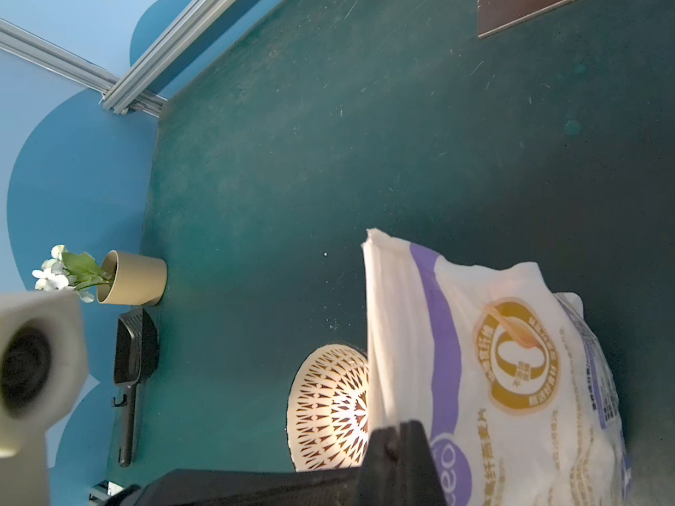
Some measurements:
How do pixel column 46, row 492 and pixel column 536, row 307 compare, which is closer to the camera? pixel column 46, row 492
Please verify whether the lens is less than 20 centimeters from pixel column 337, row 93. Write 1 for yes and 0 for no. 0
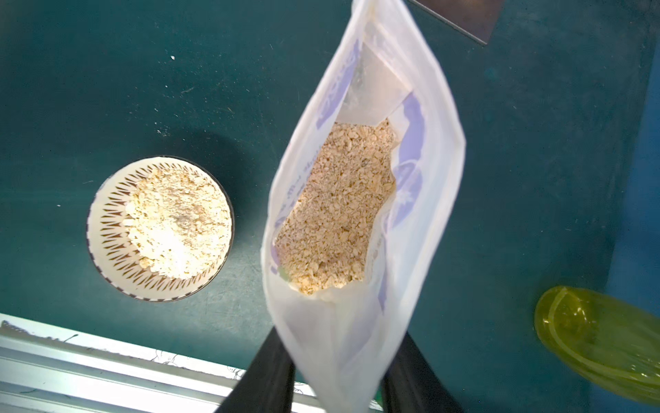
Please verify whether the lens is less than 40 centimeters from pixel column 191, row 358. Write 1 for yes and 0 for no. 1
